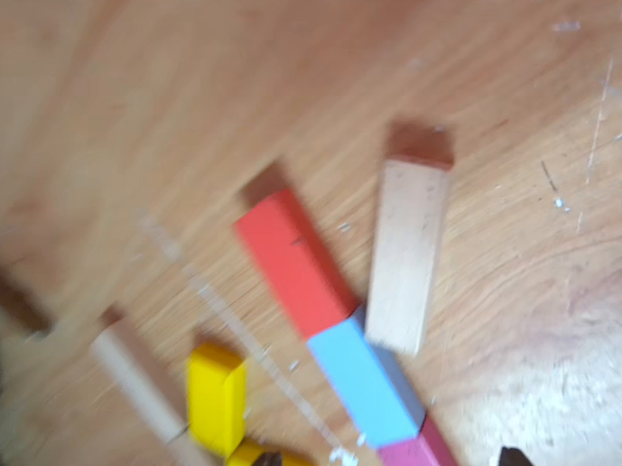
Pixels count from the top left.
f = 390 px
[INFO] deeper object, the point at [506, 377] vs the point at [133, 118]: point at [133, 118]
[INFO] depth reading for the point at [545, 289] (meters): 0.141
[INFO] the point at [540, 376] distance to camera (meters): 0.151
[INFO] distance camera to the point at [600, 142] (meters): 0.119
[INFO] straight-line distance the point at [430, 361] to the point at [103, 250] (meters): 0.219
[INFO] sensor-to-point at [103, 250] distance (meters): 0.284
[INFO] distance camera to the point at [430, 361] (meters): 0.178
